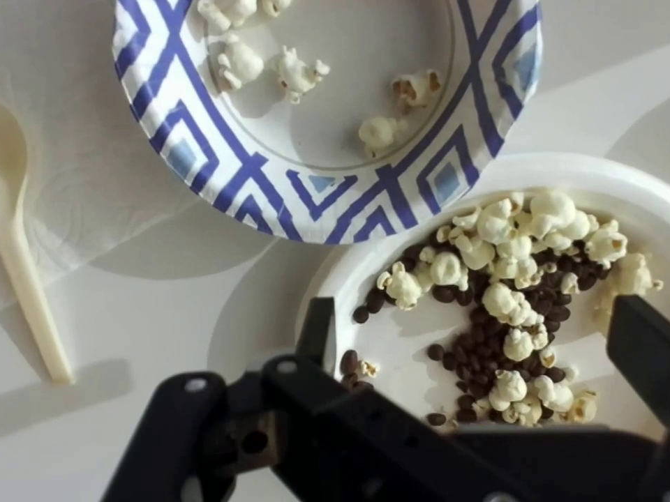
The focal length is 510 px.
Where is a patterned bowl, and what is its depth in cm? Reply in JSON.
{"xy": [265, 154], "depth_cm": 21.7}
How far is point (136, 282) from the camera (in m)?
0.245
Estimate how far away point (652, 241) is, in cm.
22.3
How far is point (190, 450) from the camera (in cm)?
8.9
